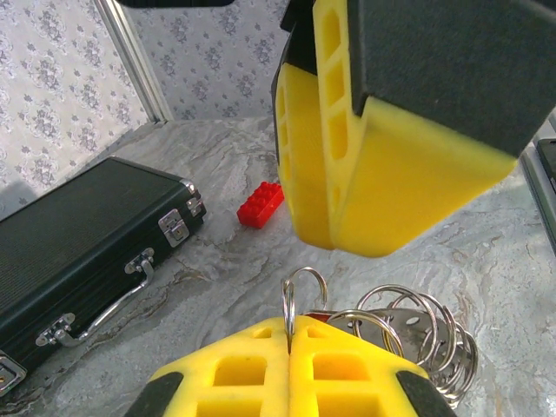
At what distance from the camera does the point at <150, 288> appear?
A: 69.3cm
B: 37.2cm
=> B: 37.2cm
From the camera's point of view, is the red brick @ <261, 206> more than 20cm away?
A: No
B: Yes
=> B: Yes
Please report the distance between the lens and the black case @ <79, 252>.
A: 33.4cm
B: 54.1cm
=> A: 33.4cm
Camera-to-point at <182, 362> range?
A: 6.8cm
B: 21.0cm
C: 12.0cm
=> A: 6.8cm
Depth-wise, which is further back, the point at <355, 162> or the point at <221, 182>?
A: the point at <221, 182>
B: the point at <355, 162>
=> A: the point at <221, 182>
